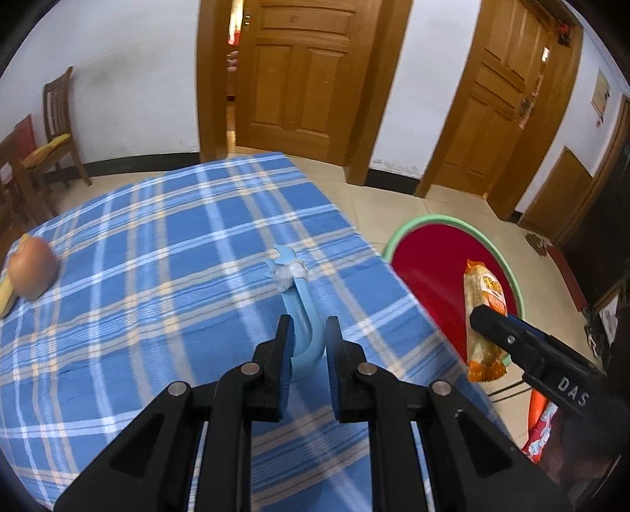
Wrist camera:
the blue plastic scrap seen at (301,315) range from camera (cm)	12.6
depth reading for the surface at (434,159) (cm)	121.2
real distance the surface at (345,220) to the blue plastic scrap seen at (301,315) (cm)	18.7
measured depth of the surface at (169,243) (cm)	22.6
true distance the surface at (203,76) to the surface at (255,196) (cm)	110.0
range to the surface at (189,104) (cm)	96.7
